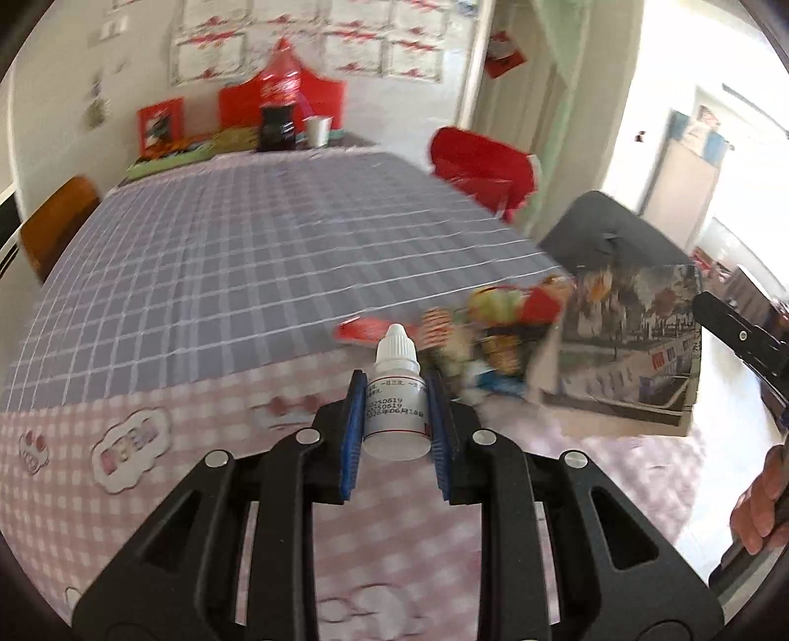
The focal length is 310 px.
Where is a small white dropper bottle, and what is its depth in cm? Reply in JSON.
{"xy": [396, 401], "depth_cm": 10.2}
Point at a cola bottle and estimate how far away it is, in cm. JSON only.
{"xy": [279, 113], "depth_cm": 68.7}
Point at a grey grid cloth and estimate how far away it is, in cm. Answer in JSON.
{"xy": [246, 256], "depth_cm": 34.8}
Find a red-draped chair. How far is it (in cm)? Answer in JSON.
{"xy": [478, 167], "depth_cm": 94.0}
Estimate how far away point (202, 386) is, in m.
0.208
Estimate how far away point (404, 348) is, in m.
0.125
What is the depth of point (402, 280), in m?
0.349
